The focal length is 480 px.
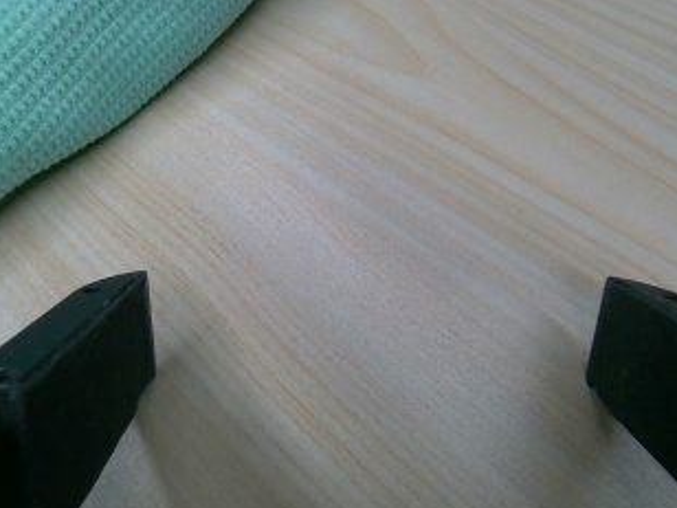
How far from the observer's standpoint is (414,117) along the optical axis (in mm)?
130

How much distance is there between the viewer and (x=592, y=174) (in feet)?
0.404

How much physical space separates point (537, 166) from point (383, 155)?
0.039 meters

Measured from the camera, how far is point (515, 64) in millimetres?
140

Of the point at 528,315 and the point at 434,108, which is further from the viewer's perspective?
the point at 434,108

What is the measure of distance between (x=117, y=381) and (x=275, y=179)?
0.065m

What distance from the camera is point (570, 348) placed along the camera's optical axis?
0.103m

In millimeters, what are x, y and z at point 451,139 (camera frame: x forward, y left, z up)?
(127, -30, 30)

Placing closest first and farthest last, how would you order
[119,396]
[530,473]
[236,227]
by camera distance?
[119,396], [530,473], [236,227]

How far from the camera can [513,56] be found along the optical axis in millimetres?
141

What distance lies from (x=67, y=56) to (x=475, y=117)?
0.104 metres

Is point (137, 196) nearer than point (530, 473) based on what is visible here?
No

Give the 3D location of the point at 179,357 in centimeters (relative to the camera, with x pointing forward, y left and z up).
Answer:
(9.9, 3.3, -2.2)

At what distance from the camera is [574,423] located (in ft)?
0.316

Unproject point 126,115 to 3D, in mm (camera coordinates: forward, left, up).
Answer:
(125, 56, 37)

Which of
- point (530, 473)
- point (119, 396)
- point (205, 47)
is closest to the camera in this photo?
point (119, 396)

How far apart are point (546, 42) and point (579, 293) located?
80 mm

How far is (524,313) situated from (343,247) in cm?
4.2

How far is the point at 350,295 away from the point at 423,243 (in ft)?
0.072

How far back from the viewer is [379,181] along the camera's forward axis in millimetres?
120

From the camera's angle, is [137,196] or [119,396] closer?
[119,396]

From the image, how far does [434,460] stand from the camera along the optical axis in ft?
0.302

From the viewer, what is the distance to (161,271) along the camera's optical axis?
108mm
